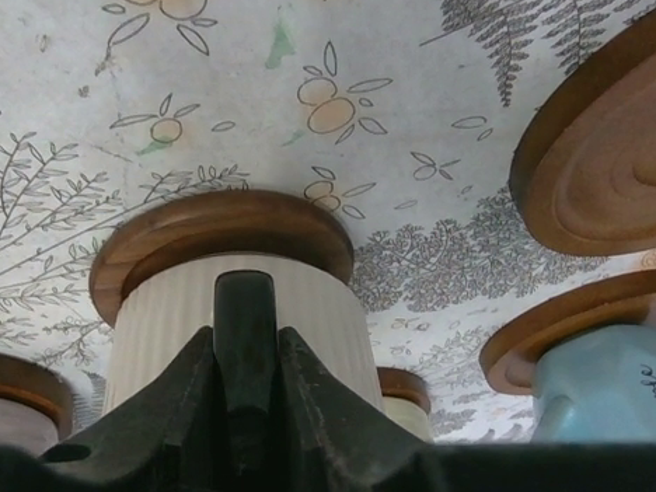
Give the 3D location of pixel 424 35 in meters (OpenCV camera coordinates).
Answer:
(0.022, -0.050, 0.148)

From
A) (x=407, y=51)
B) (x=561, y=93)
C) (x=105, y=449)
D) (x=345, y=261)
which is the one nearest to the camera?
(x=105, y=449)

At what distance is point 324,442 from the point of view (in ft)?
0.245

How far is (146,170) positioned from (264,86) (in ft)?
0.133

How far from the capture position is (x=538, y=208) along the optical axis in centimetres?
19.9

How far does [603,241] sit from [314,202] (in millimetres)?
108

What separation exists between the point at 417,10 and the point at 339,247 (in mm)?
82

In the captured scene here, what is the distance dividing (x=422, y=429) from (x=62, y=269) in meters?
0.207

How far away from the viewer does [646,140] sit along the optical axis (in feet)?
0.628

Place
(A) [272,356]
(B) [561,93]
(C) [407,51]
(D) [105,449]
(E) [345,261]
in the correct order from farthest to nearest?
(E) [345,261] → (B) [561,93] → (C) [407,51] → (A) [272,356] → (D) [105,449]

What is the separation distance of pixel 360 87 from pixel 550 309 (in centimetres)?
16.9

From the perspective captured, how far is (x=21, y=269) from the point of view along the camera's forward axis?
0.183 m

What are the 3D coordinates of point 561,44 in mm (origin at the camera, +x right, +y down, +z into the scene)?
(58, -50, 161)

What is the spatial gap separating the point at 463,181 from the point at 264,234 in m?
0.065

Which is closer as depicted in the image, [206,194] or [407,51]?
[407,51]

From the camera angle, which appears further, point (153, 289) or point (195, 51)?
point (153, 289)

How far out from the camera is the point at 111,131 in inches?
5.81

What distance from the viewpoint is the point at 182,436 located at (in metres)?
0.076

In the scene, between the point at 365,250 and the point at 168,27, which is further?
the point at 365,250

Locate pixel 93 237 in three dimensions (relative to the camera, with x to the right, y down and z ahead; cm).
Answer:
(-7.2, -0.3, 17.8)

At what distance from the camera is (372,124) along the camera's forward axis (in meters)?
0.168

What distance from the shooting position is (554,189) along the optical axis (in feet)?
0.636

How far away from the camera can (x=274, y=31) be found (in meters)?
0.137
